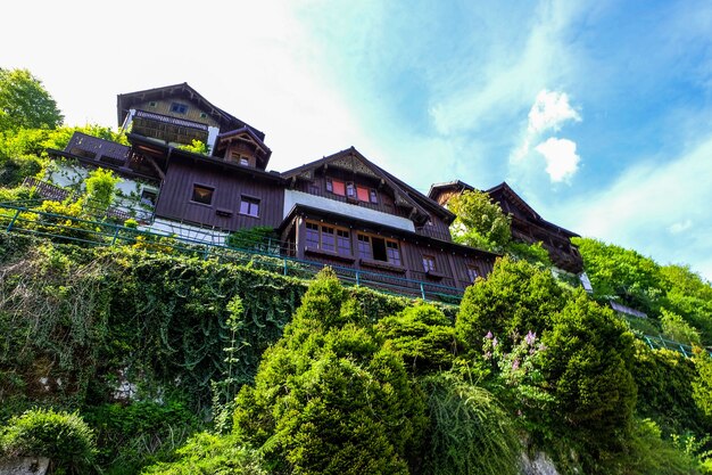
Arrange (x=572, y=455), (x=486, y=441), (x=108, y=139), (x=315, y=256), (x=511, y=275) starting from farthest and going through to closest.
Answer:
(x=108, y=139)
(x=315, y=256)
(x=511, y=275)
(x=572, y=455)
(x=486, y=441)

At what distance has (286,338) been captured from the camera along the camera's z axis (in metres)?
6.68

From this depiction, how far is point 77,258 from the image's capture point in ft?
27.9

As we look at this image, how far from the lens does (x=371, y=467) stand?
482 centimetres

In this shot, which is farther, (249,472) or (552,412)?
(552,412)

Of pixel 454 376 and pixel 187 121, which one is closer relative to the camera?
pixel 454 376

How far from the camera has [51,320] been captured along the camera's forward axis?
7.19 metres

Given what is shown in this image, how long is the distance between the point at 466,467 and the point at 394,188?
19.1 m

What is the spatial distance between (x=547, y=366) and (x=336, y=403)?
15.3 ft

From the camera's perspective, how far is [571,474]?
24.1 feet

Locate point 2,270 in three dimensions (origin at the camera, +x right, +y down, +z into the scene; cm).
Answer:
(-632, 59, 753)

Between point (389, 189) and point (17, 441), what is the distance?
2109 centimetres

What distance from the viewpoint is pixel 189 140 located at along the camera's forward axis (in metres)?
30.1

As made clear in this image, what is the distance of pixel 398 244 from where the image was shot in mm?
18859

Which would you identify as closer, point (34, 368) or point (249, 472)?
point (249, 472)

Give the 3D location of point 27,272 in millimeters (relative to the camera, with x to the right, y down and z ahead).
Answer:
(-5980, 643, 7672)

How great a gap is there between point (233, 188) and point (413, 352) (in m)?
15.2

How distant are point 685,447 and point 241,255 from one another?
14.3m

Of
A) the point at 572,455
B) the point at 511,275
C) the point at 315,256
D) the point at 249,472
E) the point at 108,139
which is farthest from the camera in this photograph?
the point at 108,139

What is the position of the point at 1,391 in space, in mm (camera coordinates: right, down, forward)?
(-5270, 2284, 6262)

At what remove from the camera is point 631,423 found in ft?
26.3

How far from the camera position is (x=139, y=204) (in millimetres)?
20094

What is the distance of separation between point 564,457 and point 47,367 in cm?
890
